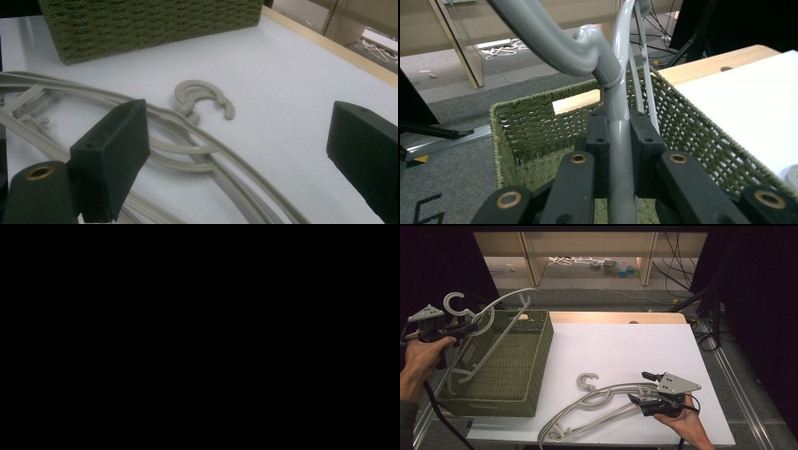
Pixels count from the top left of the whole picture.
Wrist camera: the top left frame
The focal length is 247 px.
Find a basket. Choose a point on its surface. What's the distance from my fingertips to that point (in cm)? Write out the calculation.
Where the fingertips would meet: at (234, 110), depth ≈ 11.2 cm
Basket: at (146, 6), depth ≈ 36.6 cm
Ahead = object depth - fingertip depth = 36.6 - 11.2 = 25.4 cm
Right of the fingertips ≈ -11.2 cm
Down from the fingertips ≈ -14.1 cm
Distance = sqrt(ahead^2 + right^2 + down^2) = sqrt(25.4^2 + (-11.2)^2 + (-14.1)^2) = 31.1 cm
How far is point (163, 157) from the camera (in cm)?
23.7
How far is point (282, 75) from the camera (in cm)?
38.8
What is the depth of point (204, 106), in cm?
31.4
